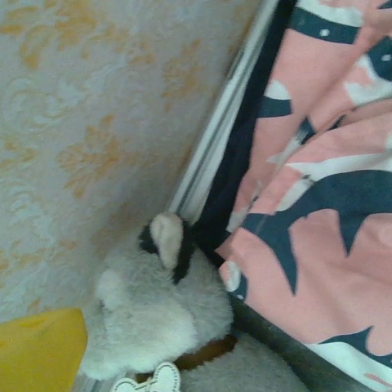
**Question:** What's the horizontal offset of the plush toy near (x=158, y=302) from the tool tip in this view?
A) left by 5.5 cm
B) right by 5.5 cm
**Answer:** A)

**Question:** The plush toy near (x=158, y=302) is how far from the camera?
A) 36.2 cm
B) 21.0 cm
**Answer:** B)

